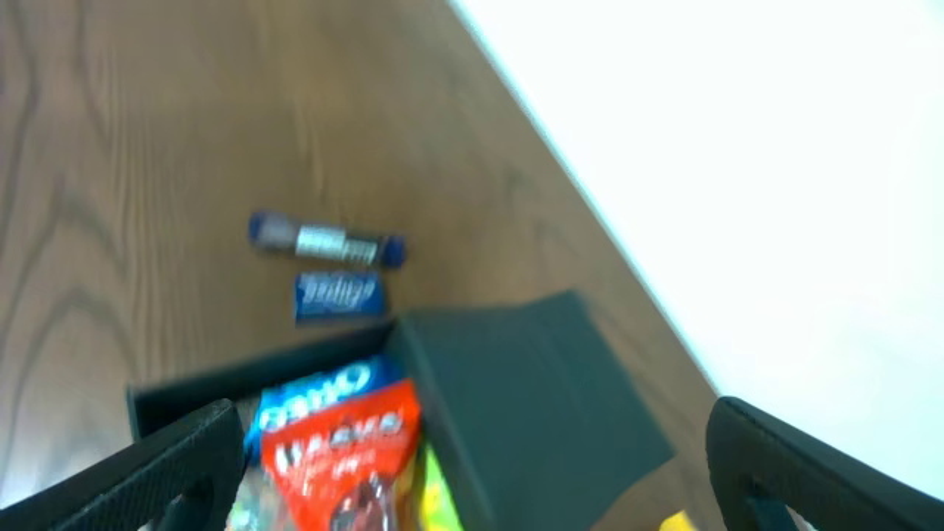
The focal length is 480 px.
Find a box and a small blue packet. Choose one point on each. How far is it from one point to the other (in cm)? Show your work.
Box: at (546, 437), depth ≈ 40.3 cm
Small blue packet: at (339, 294), depth ≈ 43.0 cm
Offset in the image plane ≈ 21.7 cm
Depth offset = 43.0 − 40.3 = 2.7 cm
Straight-line distance = √(offset in the image plane² + depth offset²) = √(21.7² + 2.7²) = 21.9 cm
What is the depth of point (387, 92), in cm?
64.7
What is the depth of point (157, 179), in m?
0.461
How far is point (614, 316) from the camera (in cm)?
55.5
